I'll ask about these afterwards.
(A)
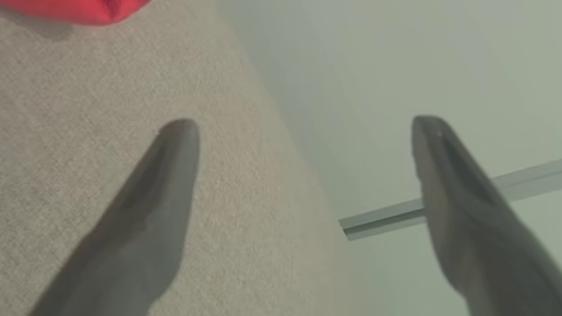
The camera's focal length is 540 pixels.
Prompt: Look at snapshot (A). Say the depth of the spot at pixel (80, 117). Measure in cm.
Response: The camera is 22.9 cm from the spot at pixel (80, 117).

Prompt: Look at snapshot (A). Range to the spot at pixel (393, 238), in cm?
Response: Roughly 101.9 cm.

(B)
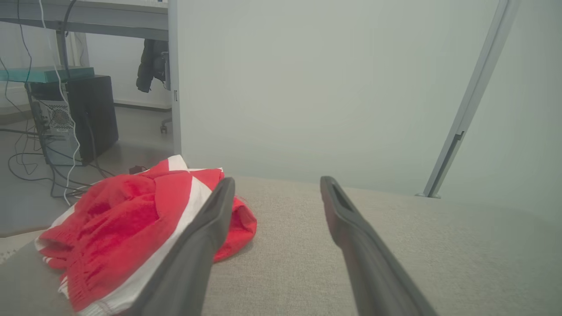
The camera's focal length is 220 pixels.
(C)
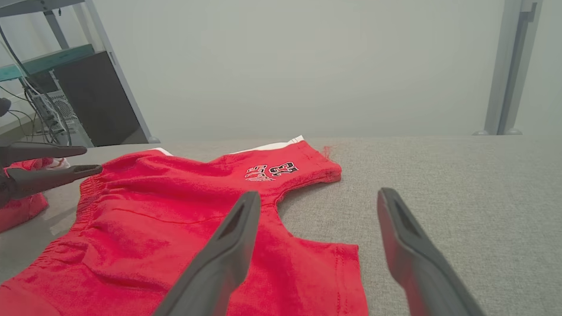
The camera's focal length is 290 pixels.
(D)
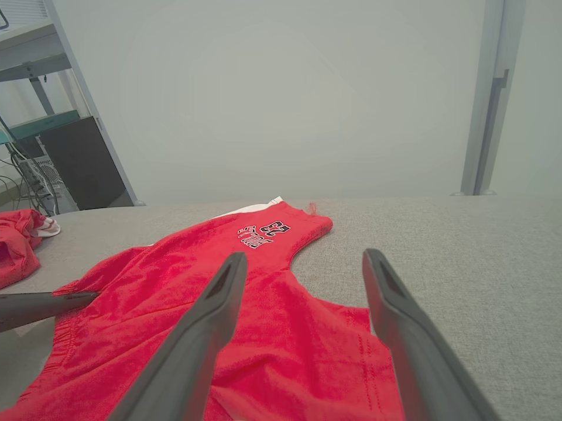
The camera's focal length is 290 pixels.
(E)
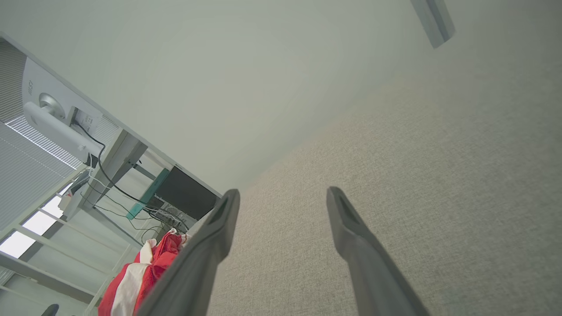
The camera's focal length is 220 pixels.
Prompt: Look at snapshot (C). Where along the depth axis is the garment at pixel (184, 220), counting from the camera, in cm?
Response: 28.4 cm from the camera.

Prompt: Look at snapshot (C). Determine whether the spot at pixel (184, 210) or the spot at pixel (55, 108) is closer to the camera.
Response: The spot at pixel (184, 210).

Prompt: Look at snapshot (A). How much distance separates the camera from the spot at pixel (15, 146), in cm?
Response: Estimated at 19.6 cm.

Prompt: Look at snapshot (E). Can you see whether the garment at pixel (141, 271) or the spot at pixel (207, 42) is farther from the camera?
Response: I'd go with the spot at pixel (207, 42).

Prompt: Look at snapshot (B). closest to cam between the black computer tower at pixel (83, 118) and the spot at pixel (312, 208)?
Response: The spot at pixel (312, 208) is nearer the lens.

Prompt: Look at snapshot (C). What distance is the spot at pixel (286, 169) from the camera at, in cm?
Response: Depth: 35.7 cm.

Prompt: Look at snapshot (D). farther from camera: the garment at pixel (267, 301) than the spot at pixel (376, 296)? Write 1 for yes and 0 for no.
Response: 1

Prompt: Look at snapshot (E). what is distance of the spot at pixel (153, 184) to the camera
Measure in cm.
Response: The depth is 141.3 cm.

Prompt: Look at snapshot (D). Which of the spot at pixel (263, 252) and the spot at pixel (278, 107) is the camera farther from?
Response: It would be the spot at pixel (278, 107).

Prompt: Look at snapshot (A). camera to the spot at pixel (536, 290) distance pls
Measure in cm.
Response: It's about 6.9 cm away.

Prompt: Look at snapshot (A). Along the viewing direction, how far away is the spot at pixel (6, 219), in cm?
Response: I'd estimate 18.7 cm.

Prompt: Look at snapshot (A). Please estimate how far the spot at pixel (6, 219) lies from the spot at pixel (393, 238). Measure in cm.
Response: About 89.4 cm.

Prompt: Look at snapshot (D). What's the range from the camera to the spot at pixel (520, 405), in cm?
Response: I'd estimate 14.3 cm.

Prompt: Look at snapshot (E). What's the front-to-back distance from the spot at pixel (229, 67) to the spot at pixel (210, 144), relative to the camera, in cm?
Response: Around 18.6 cm, I think.

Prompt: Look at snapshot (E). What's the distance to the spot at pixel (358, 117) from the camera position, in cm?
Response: Around 36.0 cm.

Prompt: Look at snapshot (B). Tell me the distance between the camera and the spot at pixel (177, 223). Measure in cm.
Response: Somewhere near 18.6 cm.

